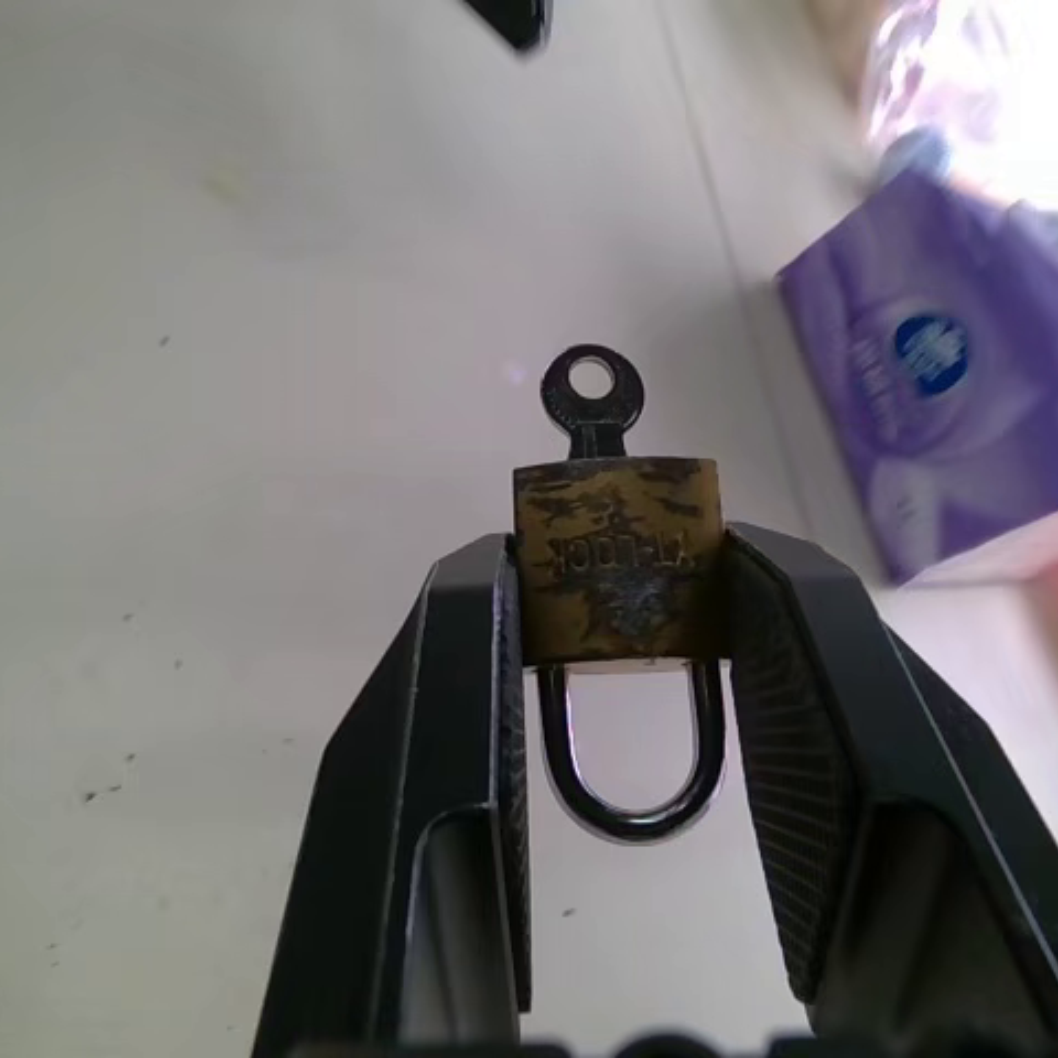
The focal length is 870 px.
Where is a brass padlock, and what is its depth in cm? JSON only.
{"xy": [620, 534], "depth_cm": 9.5}
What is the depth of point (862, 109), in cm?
36.3
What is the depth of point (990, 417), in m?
0.231
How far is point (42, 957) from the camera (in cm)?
12.3
